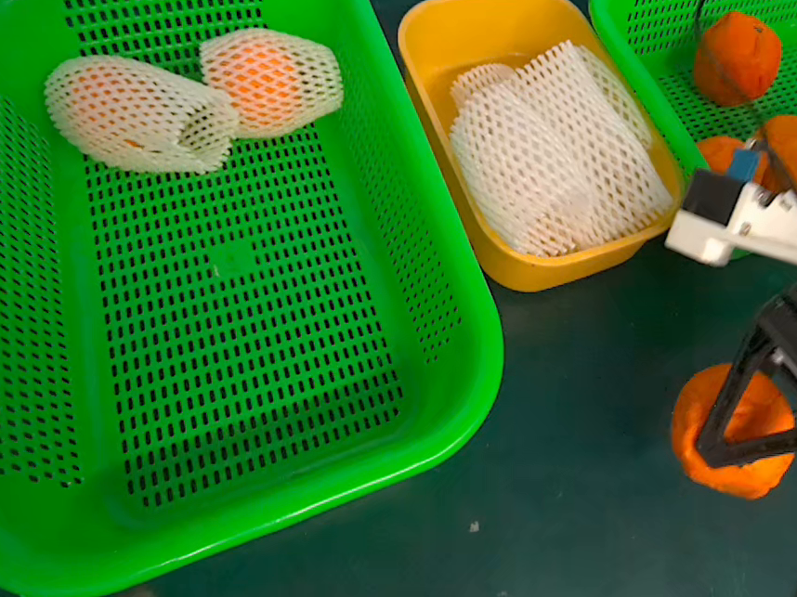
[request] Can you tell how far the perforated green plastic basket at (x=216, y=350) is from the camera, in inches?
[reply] Roughly 15.7 in.
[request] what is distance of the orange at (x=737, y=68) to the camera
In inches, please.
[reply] It's about 21.2 in away.
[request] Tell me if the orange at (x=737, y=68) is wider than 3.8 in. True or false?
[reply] False
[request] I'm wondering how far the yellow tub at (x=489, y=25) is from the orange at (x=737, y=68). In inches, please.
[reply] Just about 8.6 in.
